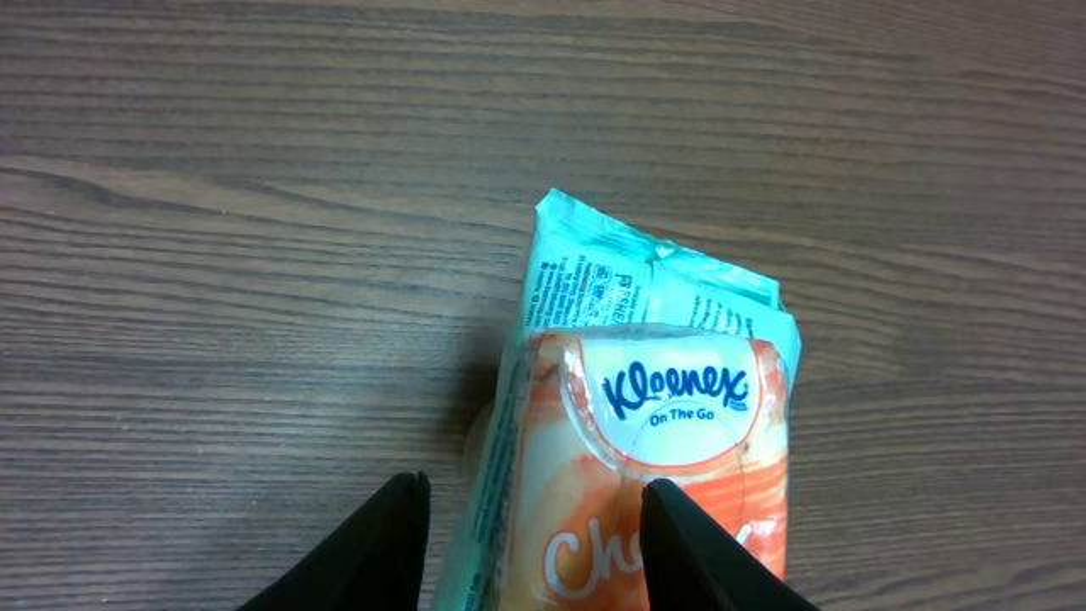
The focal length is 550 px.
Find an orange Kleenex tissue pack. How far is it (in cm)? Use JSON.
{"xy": [650, 358], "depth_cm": 10.5}
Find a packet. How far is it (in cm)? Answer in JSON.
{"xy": [608, 277], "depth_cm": 13.5}
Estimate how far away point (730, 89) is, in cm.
28.4
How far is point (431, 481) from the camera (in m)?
0.215
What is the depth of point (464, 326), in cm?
22.9
